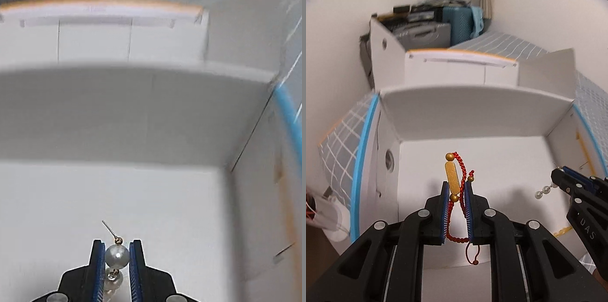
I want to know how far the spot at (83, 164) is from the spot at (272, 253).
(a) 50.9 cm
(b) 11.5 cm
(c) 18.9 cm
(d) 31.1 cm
(c) 18.9 cm
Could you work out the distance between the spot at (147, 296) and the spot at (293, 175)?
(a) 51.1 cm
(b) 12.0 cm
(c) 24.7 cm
(b) 12.0 cm
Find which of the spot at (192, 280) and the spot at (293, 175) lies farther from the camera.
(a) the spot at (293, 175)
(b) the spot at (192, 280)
(b) the spot at (192, 280)
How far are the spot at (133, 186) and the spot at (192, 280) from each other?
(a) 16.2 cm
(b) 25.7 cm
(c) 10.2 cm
(c) 10.2 cm
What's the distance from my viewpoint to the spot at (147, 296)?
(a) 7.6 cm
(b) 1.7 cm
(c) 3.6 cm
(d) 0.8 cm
(a) 7.6 cm
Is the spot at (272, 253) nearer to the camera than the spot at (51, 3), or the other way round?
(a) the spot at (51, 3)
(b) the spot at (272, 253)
(b) the spot at (272, 253)
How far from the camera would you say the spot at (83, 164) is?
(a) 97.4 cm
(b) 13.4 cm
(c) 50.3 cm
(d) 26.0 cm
(d) 26.0 cm
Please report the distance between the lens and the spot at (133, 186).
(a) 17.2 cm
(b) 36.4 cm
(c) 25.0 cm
(c) 25.0 cm
